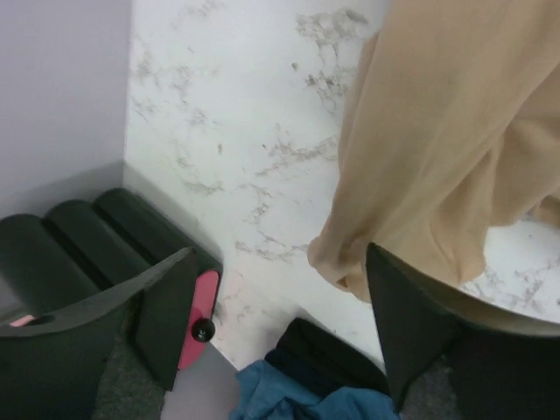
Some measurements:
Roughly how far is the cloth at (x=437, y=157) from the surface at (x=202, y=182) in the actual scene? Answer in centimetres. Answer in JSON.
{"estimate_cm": 29.8}
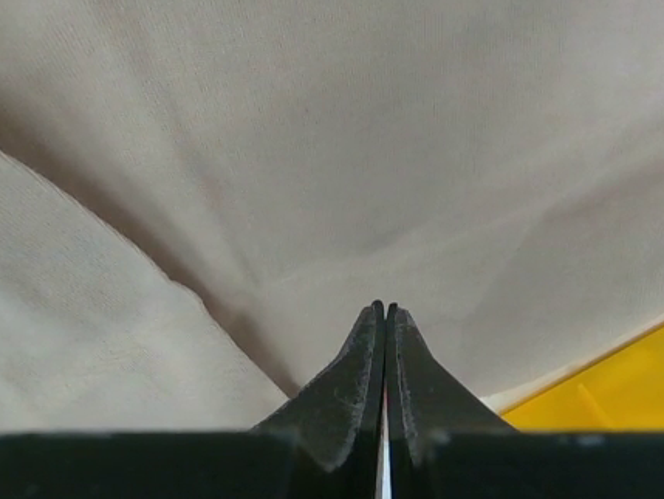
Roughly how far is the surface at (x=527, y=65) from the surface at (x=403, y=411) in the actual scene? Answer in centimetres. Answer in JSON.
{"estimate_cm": 10.4}
